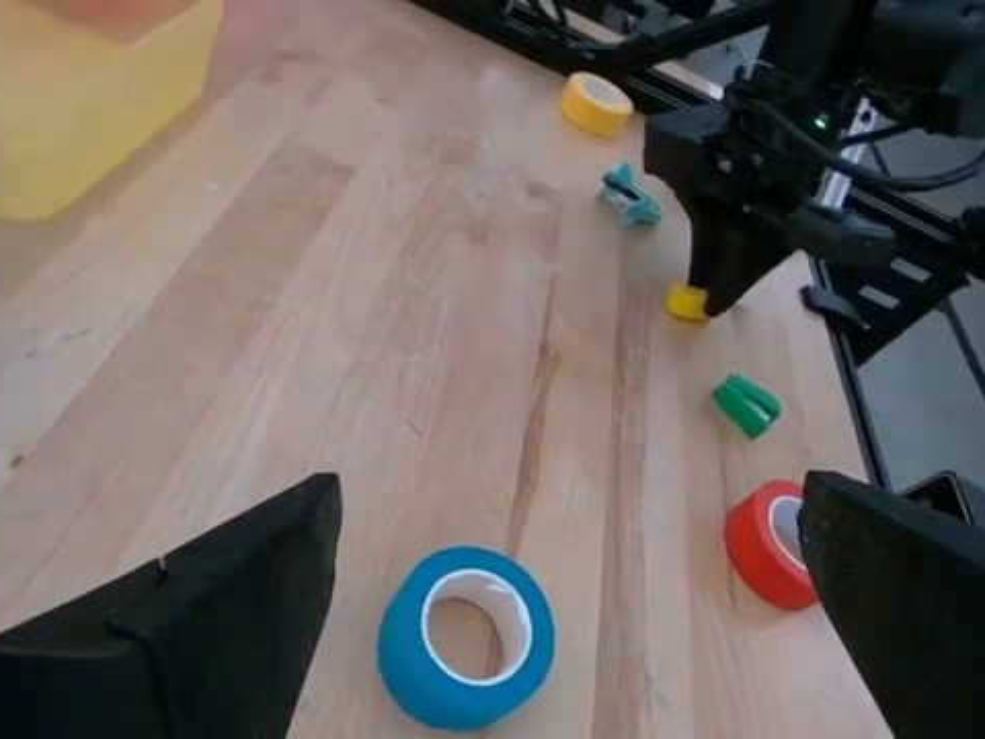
Which word, right or left, makes 'the blue clip is not to the ___ of the gripper' false from the camera's view? right
If I drag the blue tape roll straight toward the blue clip, which way does it move in the image, right or left? right
Were the two exactly the same model, which would appear tinier in this gripper's view, the blue tape roll or the blue clip? the blue clip
